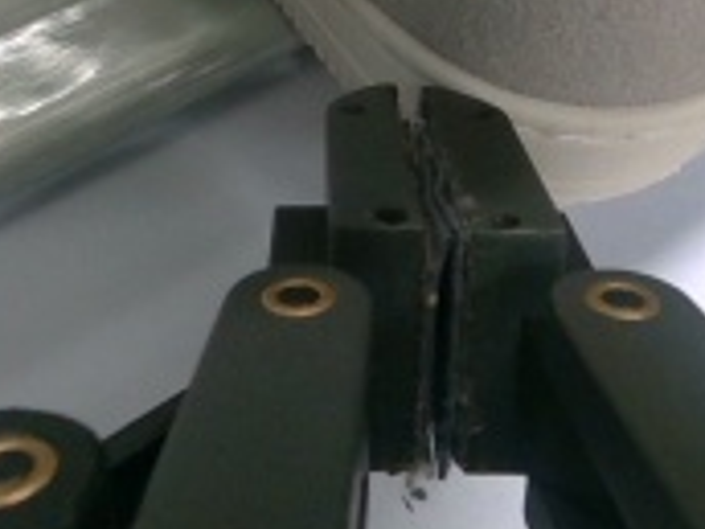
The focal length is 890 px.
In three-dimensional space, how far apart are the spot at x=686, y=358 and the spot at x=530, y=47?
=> ~4.7 centimeters
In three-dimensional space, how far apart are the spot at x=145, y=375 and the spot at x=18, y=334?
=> Close to 1.7 centimeters.
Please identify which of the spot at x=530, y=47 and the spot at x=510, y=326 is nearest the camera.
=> Should be the spot at x=510, y=326.
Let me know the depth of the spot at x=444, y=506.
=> The spot at x=444, y=506 sits about 12.3 centimeters away.
